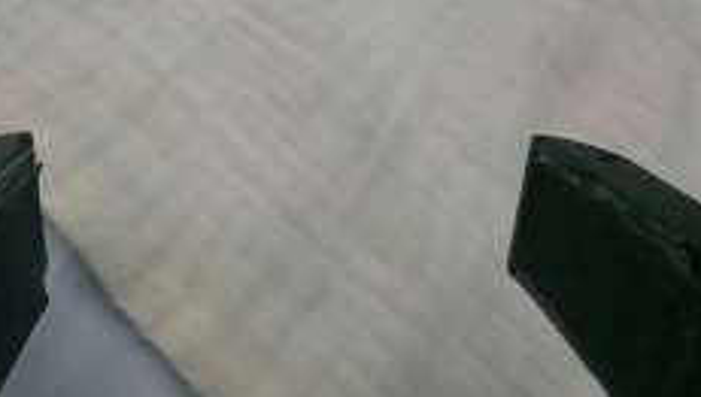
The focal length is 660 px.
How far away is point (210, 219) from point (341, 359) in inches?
1.48

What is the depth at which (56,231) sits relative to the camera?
0.398 ft

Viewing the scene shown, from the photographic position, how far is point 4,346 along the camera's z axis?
81 millimetres

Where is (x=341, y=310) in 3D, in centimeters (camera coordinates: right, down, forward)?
(-0.2, 2.2, 13.3)

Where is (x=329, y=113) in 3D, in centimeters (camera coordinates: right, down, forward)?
(-0.5, -1.9, 15.0)

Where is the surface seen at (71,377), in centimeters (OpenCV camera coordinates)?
(-5.0, 3.2, 11.2)

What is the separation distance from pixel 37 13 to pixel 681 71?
6.32 inches

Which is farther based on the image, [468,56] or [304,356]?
[468,56]

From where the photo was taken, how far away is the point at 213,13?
152mm

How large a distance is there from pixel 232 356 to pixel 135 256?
27 mm

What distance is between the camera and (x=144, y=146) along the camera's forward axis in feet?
0.438

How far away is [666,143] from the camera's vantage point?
17.3 centimetres

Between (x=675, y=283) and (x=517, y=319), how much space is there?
6.6cm

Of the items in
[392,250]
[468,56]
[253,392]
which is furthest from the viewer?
[468,56]

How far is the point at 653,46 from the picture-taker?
7.31 inches

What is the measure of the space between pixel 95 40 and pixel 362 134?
64mm

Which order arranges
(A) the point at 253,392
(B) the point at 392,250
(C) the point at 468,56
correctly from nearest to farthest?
1. (A) the point at 253,392
2. (B) the point at 392,250
3. (C) the point at 468,56

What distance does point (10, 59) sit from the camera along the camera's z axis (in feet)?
0.434

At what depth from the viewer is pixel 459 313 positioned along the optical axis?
140mm

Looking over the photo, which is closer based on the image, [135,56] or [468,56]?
[135,56]

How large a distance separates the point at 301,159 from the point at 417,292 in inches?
1.45

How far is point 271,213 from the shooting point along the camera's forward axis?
0.447 feet
